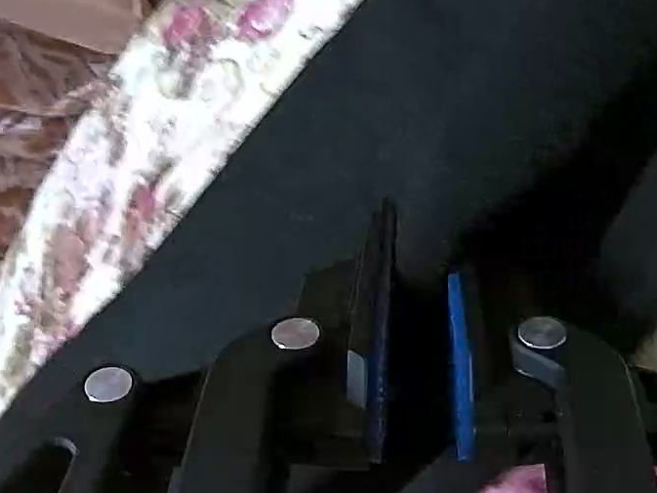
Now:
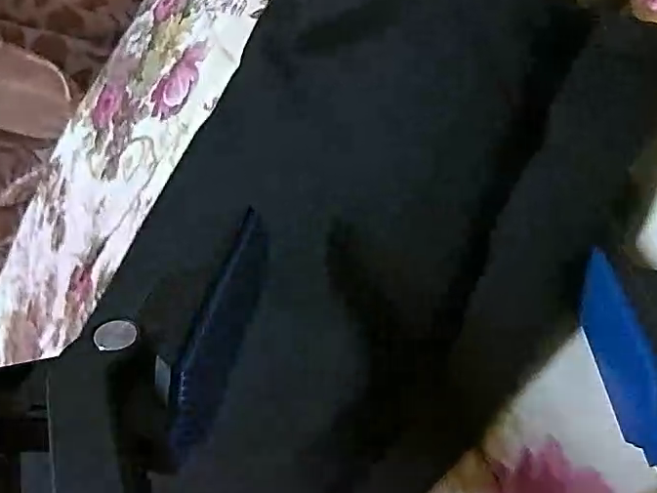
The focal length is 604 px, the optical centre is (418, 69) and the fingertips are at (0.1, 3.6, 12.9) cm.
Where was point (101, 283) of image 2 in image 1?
[172, 205]
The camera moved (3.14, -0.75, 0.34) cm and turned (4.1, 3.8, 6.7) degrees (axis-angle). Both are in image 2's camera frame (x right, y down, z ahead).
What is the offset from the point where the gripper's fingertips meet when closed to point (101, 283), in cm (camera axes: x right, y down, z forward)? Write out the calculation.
In image 1: (172, 205)
Lens distortion: too large to triangulate
Depth by eye ≈ 29.6 cm
Right of the camera ≈ -18.2 cm
Down from the camera ≈ 12.3 cm
Offset = (right, down, depth) - fingertips = (-18.2, 12.3, 29.6) - (0.1, 3.6, 12.9) = (-18.3, 8.7, 16.7) cm
If I closed now, would that point be between the fingertips? no
